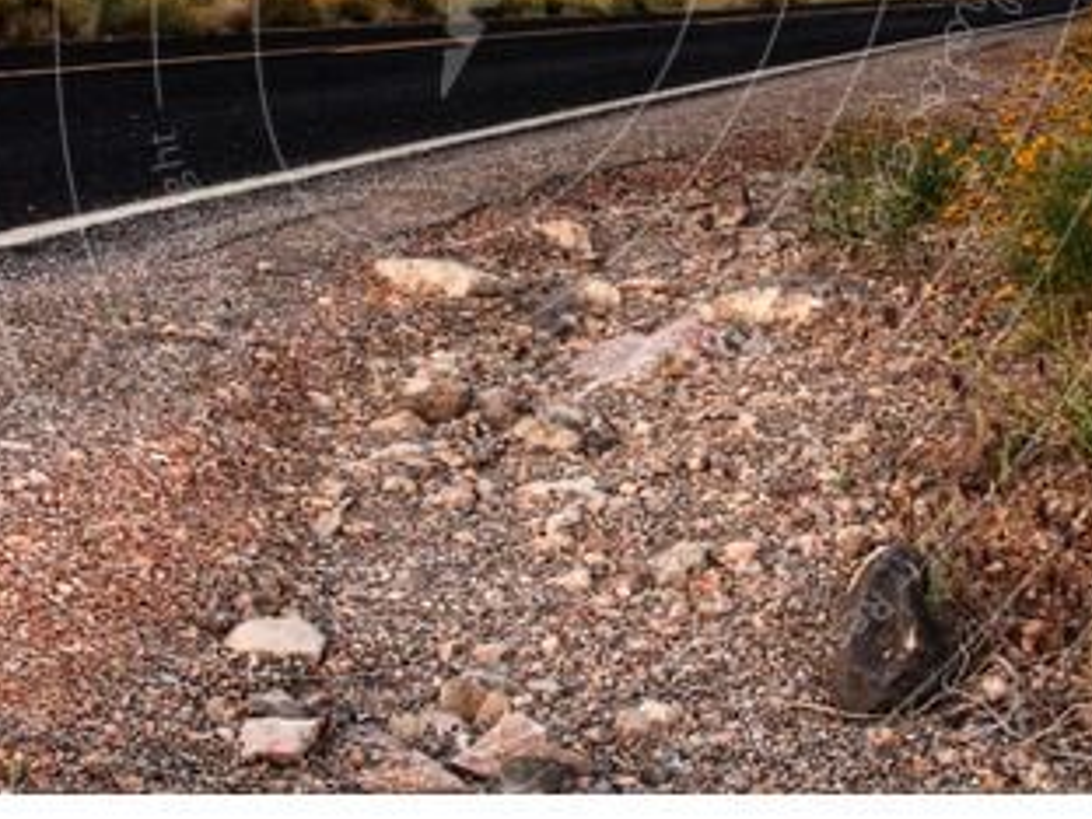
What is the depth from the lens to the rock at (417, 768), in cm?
359.4
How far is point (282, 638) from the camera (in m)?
3.945
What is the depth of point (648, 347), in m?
5.488
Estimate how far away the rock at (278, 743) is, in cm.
358.4
